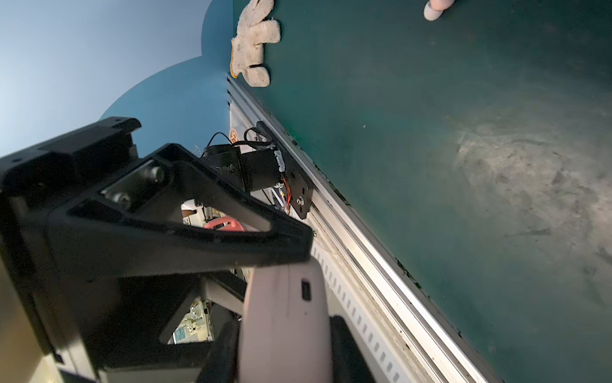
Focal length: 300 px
small charging port (x, y) - (306, 290)
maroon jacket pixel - Not in view
white glove in view - Yep
viewer distance to point (280, 32) - 0.415 m
